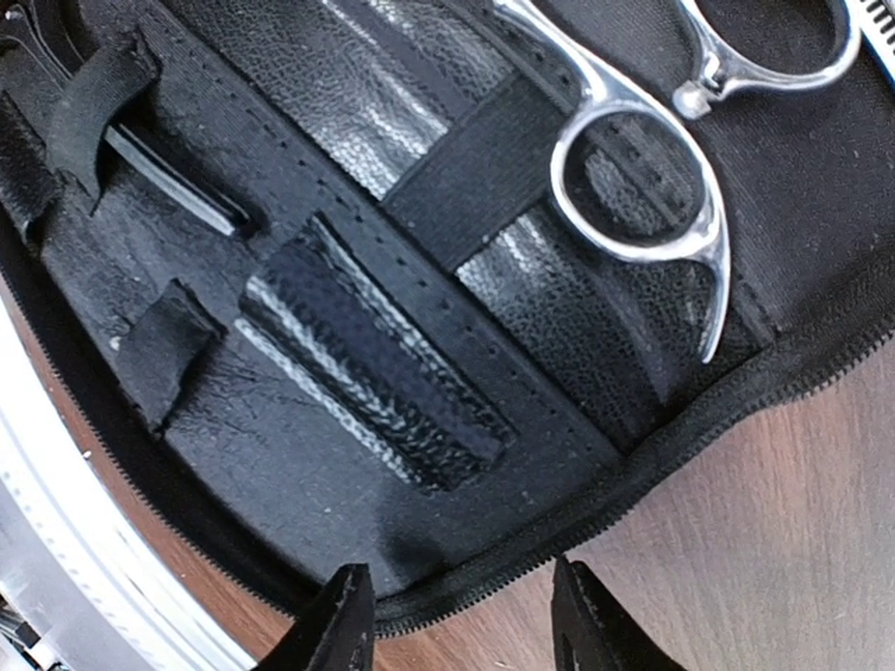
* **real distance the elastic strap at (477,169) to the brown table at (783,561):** 12 cm.
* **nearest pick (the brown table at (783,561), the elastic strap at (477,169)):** The elastic strap.
